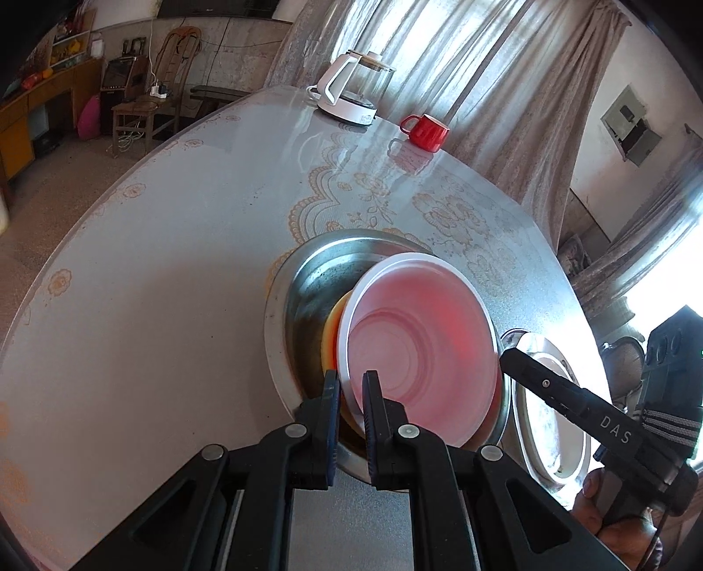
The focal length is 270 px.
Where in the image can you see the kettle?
[352,88]

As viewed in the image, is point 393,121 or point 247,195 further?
point 393,121

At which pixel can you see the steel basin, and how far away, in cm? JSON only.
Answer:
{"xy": [317, 281], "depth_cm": 15.8}

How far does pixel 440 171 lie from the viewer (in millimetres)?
542

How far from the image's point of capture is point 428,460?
0.204ft

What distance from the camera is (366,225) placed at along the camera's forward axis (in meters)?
0.29

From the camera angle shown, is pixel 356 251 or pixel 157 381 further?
pixel 356 251

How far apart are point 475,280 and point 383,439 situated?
310 millimetres

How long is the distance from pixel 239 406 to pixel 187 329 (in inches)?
2.38

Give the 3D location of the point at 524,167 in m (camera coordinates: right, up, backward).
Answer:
(1.179, 0.941, -1.353)

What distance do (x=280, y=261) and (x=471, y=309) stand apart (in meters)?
0.15

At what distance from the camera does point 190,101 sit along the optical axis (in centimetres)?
125.7

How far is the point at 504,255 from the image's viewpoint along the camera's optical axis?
435 mm

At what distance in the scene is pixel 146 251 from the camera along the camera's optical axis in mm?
164

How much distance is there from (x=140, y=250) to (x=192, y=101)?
2.04m

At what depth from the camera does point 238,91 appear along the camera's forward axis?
1.25 m

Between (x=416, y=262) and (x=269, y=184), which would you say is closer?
(x=416, y=262)

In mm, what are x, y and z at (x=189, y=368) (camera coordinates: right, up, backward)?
(-97, -38, -141)

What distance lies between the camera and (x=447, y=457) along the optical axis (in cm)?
6.3
